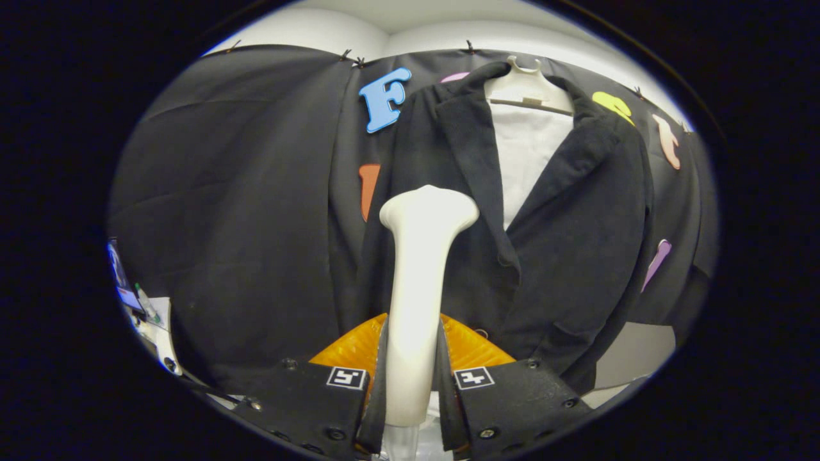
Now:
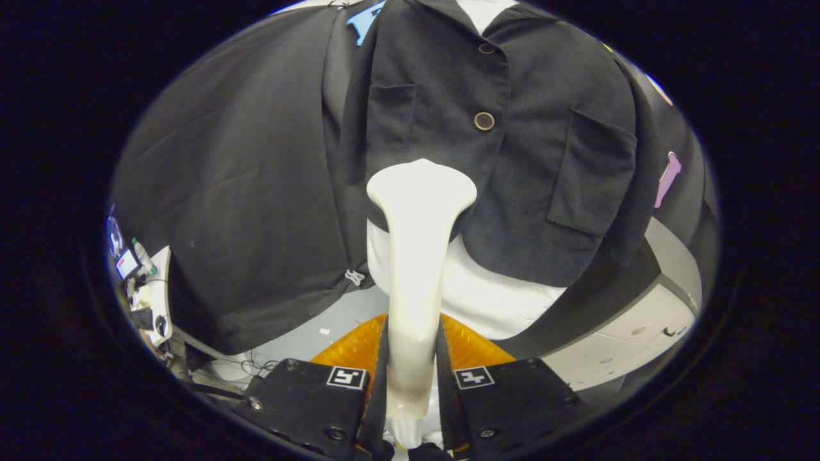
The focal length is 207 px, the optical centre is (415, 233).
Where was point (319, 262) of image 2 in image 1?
[313, 348]
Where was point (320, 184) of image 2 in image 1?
[321, 283]
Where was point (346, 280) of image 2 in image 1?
hidden
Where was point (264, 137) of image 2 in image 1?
[271, 232]
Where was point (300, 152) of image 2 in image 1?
[304, 252]
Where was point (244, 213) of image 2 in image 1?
[248, 297]
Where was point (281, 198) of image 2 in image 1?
[284, 292]
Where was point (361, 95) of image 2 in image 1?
[378, 272]
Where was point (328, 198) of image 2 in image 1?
[328, 296]
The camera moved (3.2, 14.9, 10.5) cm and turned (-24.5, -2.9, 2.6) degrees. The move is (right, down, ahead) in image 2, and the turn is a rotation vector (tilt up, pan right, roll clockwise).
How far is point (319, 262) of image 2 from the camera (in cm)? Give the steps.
In image 1: (313, 348)
Lens distortion: too large to triangulate
Estimated depth ≈ 106.8 cm
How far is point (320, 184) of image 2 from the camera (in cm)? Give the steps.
In image 1: (321, 283)
Lens distortion: too large to triangulate
Estimated depth ≈ 83.0 cm
